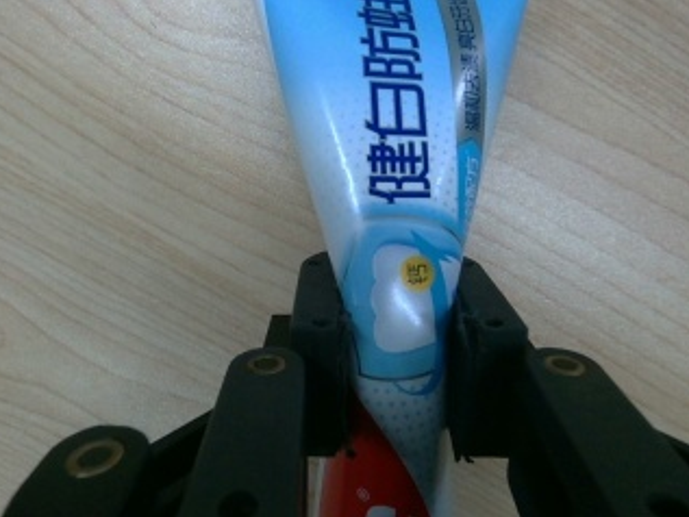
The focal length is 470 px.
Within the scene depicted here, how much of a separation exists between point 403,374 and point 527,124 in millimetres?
73

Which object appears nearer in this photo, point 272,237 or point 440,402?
point 440,402

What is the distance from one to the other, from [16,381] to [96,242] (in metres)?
0.044

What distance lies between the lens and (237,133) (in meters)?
0.117

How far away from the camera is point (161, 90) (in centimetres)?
11.7

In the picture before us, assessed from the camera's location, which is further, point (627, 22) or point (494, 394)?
point (627, 22)

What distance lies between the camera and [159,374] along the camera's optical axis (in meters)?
0.124

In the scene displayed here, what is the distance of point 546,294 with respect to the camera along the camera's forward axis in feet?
0.391

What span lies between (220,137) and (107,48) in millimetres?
36

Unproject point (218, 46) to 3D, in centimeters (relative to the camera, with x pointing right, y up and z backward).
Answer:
(-3.1, 5.2, -11.6)

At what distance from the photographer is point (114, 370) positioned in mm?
124

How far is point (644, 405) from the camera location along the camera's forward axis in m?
0.121

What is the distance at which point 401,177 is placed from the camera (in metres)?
0.077

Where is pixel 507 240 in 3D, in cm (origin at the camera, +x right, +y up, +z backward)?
(4.1, 0.5, -11.8)

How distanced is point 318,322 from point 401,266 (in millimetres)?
16

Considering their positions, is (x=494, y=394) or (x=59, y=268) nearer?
(x=494, y=394)

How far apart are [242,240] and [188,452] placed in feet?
0.206

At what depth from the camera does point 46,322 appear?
0.122 meters

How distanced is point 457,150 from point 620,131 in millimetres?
62

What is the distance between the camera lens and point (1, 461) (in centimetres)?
12.7

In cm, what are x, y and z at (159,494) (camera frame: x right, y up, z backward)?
(-2.4, -3.0, -6.0)
